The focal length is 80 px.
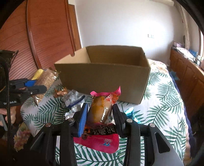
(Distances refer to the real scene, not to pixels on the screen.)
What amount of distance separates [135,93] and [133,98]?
0.022m

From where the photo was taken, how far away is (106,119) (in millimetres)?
100

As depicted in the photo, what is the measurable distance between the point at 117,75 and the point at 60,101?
22.3 centimetres

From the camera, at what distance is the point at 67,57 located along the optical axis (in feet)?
0.995

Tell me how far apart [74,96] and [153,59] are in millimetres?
2142

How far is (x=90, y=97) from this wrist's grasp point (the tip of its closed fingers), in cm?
13.7

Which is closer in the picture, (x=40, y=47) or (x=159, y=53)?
(x=40, y=47)

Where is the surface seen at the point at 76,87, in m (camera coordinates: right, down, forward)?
(-0.085, 0.010, 0.275)

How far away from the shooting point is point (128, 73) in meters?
0.161

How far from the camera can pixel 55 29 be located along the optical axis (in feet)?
2.459

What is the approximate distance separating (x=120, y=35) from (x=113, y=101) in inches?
78.83

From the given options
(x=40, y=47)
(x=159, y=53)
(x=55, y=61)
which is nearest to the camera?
(x=40, y=47)

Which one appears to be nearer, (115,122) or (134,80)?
(115,122)

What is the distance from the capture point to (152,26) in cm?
112.6

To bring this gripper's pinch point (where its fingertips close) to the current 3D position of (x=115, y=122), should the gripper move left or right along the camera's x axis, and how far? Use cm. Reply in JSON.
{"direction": "right", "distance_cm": 1.8}

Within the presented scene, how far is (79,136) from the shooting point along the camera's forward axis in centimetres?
6.5

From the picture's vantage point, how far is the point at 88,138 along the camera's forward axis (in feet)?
0.287

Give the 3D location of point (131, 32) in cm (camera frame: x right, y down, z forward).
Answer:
(74.9, -125.2, 145.6)

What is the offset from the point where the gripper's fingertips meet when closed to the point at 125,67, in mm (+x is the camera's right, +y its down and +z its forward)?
(52, -72, 28)

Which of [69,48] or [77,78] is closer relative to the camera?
[77,78]

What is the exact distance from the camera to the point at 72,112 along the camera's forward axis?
204 mm

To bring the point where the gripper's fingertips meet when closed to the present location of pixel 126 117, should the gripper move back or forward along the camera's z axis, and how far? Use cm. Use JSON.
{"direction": "back", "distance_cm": 4.5}

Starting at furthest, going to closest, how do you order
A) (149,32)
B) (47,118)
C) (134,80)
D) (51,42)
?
(149,32) > (51,42) > (47,118) > (134,80)

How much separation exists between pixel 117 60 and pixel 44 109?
15.89 inches

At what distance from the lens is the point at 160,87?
0.822 feet

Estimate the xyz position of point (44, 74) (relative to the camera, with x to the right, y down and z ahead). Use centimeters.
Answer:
(-13.6, -2.5, 15.7)

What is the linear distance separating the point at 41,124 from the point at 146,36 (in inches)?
85.58
